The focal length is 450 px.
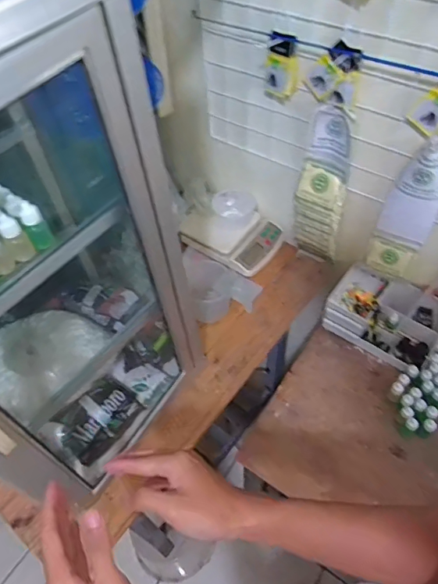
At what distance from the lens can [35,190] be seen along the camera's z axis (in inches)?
28.80

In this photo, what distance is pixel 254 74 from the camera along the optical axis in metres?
0.823

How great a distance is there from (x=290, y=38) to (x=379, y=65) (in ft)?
0.489

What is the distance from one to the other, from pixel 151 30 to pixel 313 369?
74.7 centimetres

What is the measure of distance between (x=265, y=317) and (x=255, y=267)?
12.5 cm

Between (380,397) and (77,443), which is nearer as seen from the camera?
(77,443)

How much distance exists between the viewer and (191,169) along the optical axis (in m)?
1.095

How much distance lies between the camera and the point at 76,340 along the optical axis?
29.93 inches

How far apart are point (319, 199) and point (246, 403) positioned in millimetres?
660

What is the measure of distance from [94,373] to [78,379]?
0.028 m

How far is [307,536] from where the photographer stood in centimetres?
45.1

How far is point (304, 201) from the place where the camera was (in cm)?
91.5

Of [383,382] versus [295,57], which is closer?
[295,57]

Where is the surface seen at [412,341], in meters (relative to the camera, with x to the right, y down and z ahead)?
(0.402, 0.102, 0.949)

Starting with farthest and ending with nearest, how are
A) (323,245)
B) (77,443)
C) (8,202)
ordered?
(323,245) > (77,443) > (8,202)

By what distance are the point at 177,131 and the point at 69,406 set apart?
25.02 inches

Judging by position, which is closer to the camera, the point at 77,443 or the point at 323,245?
the point at 77,443

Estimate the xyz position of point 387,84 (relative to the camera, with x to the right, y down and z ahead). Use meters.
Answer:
(0.258, -0.319, 0.689)

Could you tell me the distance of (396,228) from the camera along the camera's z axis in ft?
2.830

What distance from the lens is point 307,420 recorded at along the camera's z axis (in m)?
0.911

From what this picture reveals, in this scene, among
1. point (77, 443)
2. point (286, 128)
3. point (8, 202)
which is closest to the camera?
point (8, 202)

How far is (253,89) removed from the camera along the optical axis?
85.3cm

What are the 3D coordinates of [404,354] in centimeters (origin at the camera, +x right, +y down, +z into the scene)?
(37.8, 12.7, 93.4)
